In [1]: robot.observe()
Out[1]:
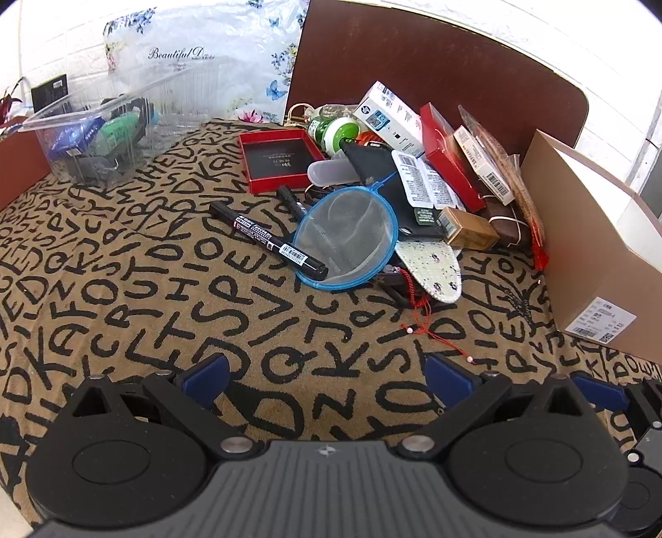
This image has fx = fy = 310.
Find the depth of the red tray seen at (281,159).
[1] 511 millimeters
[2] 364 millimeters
2
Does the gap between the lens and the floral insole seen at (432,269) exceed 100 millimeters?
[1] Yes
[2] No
1
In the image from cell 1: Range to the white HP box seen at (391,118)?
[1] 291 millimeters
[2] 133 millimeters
1
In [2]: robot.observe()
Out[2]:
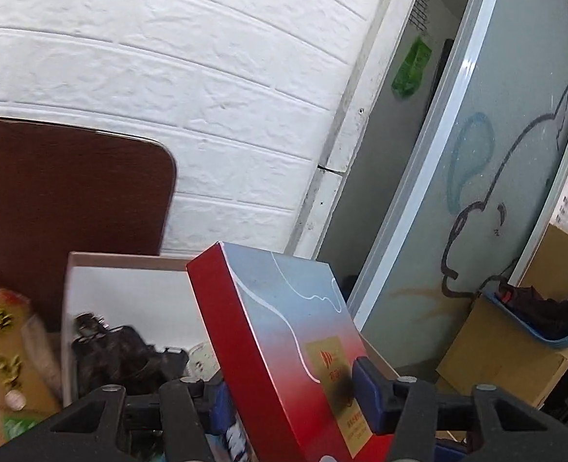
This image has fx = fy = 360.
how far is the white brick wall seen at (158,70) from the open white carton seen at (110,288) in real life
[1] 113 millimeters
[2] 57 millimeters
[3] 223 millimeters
3
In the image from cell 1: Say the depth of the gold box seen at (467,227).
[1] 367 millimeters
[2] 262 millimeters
2
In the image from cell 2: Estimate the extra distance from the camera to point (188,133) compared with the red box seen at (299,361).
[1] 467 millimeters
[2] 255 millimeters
2
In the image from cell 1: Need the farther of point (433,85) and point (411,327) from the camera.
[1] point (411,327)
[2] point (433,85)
2
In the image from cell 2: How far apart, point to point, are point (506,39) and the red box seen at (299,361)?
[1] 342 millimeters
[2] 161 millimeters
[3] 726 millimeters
3
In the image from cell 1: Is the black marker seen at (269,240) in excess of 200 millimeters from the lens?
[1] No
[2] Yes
2
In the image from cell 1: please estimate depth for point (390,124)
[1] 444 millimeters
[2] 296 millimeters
2
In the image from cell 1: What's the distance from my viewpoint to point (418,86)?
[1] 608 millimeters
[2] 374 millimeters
2
